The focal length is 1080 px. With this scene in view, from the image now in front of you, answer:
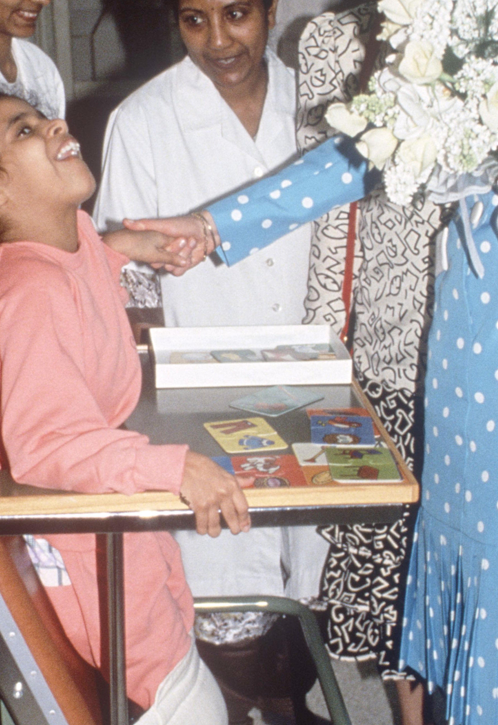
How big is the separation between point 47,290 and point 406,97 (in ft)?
1.55

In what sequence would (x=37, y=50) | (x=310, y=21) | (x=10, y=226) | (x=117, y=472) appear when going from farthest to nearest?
(x=37, y=50) → (x=310, y=21) → (x=10, y=226) → (x=117, y=472)

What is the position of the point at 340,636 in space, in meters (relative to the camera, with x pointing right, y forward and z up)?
(0.17, 1.99, -0.51)

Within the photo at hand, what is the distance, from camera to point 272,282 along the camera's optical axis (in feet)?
7.21

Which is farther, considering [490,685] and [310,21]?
[310,21]

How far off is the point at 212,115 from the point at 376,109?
2.99 ft

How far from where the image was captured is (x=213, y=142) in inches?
85.1

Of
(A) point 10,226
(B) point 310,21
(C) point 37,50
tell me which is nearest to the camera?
(A) point 10,226

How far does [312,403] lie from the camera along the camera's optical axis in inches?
54.7

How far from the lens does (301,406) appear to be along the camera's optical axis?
4.53 ft

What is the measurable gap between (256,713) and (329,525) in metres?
0.96

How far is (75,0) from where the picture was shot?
5.55 m

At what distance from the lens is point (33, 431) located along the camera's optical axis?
3.92 ft

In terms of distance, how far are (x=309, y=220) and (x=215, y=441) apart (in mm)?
630

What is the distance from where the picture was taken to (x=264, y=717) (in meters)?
2.32

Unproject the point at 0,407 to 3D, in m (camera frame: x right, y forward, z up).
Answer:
(-0.30, 1.28, -0.05)

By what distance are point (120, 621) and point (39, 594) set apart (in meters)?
0.20

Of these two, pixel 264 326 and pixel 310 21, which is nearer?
pixel 264 326

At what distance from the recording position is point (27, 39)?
4.06 m

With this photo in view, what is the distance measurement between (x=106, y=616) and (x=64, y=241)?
1.63 feet

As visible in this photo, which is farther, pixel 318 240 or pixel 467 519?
pixel 318 240

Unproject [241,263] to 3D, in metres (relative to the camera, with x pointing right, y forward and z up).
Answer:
(-0.02, 2.19, 0.20)

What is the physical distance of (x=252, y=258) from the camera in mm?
2187
